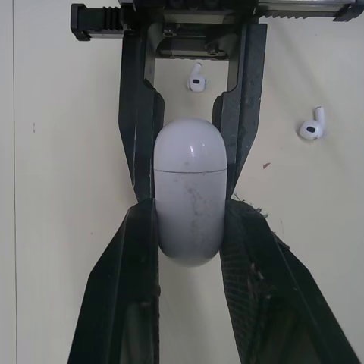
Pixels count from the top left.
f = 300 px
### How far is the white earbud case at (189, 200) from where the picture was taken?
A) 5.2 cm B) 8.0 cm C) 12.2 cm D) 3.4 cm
B)

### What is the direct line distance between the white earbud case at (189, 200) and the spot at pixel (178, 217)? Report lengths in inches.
0.2 in

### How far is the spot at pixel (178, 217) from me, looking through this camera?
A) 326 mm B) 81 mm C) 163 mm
B)

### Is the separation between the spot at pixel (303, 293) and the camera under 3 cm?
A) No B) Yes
A)

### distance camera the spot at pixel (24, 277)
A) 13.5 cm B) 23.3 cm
B)

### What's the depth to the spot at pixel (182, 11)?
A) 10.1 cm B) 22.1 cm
A)

